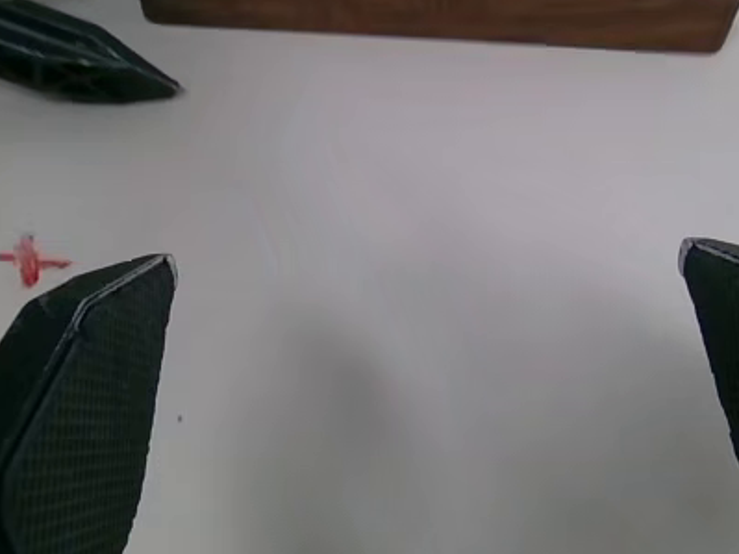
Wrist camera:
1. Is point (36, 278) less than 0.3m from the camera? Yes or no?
yes
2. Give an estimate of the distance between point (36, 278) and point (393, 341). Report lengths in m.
about 0.095m
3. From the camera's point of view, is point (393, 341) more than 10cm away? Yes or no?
yes
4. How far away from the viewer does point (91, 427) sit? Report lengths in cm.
about 7.3cm
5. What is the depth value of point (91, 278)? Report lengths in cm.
about 8.5cm
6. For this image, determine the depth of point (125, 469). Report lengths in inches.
about 3.2in
